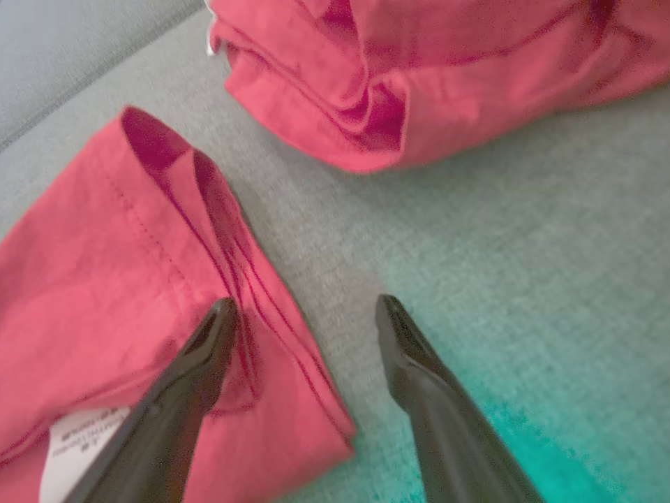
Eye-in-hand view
More than 30cm between the camera and the spot at pixel [246, 61]?
no
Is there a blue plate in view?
no
What's the depth to the spot at pixel [248, 369] in centimetres? Round it. Just the number.
9
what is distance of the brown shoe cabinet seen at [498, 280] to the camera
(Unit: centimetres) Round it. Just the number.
can't see any brown shoe cabinet
Point to any hem, then give the depth in centimetres.
[187, 230], 11cm
